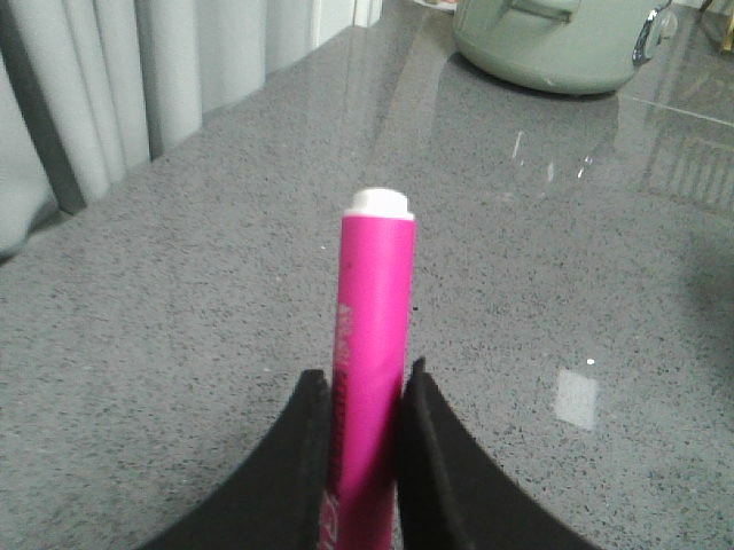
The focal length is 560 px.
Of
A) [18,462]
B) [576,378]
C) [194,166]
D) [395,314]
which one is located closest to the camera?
[395,314]

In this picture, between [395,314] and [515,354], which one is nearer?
[395,314]

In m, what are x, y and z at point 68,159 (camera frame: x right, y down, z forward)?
(-0.226, -0.070, 0.431)

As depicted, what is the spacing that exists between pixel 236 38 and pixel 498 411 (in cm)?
44.0

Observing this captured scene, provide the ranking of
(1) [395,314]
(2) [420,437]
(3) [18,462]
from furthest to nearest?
(3) [18,462] > (1) [395,314] > (2) [420,437]

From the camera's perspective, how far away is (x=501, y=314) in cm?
38.8

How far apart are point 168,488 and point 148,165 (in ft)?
0.921

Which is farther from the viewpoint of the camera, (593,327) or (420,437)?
(593,327)

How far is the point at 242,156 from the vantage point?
1.618ft

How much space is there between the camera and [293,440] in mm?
85

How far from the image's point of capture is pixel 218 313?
35.7 centimetres

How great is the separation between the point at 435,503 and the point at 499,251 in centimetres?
38.0

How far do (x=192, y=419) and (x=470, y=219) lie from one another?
0.887 ft

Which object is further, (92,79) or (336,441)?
(92,79)

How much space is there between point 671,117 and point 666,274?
1.036ft

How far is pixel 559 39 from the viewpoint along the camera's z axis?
64.4 cm

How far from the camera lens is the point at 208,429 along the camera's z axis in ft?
0.971

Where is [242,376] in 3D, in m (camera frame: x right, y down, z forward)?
(-0.071, 0.071, 0.323)

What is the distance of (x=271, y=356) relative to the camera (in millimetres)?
336

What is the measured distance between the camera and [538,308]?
0.397m

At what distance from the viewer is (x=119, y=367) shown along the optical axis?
1.042 ft

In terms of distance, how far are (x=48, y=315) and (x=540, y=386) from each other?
297 mm

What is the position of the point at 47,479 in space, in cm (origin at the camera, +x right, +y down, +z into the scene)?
(-14.9, 10.6, 26.6)
